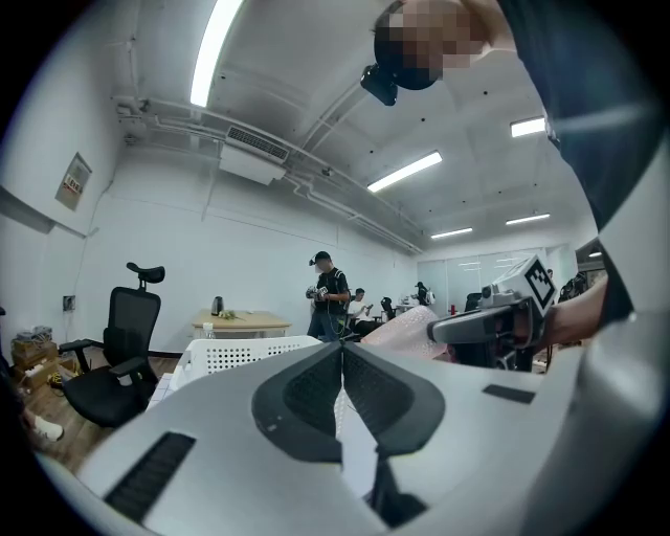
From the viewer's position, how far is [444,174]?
268.5 centimetres

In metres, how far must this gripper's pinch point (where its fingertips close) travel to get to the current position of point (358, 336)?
3.46

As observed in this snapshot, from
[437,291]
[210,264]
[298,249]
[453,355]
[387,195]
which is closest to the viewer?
[453,355]

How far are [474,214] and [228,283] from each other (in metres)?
6.39

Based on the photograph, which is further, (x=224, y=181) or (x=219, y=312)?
(x=224, y=181)

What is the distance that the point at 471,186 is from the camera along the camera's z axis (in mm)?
2823

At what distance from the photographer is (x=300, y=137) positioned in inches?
79.25

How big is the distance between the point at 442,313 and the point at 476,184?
3.81 m

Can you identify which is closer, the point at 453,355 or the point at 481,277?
the point at 453,355

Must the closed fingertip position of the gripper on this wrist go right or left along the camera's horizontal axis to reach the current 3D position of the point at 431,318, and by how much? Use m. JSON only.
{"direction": "right", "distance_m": 0.115}

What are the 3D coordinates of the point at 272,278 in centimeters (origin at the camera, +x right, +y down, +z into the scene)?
(-107.7, 19.0, 249.7)

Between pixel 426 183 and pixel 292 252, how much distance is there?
3280 millimetres

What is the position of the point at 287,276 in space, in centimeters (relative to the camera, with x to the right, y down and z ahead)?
(-87.8, 16.3, 266.8)

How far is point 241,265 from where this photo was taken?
2.19 m

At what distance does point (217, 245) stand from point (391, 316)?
3.64m

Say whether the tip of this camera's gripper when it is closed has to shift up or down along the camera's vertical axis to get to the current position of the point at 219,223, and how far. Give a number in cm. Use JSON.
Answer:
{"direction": "up", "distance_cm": 71.4}

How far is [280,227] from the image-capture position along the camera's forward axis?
2661 mm

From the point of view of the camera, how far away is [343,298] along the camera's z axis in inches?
73.96

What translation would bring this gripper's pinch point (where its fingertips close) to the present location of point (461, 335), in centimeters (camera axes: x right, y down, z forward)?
(12.7, 2.1, 3.0)

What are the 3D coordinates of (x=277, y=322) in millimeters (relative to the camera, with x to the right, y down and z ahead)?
(-654, 605, 1612)

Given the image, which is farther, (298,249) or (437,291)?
(437,291)

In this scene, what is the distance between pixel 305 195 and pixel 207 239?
5.721ft

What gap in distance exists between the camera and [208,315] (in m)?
1.46

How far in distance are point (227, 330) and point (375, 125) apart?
127.84 inches

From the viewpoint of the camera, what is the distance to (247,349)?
383 millimetres

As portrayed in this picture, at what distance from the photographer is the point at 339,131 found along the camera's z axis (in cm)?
205.7

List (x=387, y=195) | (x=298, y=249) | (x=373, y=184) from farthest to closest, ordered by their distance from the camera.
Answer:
(x=387, y=195) → (x=298, y=249) → (x=373, y=184)
